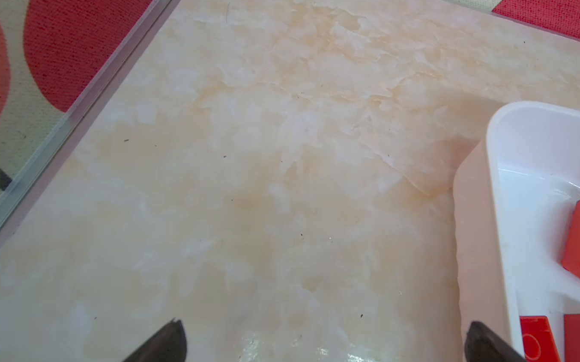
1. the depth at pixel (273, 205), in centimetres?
21.8 centimetres
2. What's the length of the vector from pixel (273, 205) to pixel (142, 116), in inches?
5.0 inches
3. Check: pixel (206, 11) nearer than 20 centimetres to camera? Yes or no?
No
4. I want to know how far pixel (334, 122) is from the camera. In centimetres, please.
25.1 centimetres
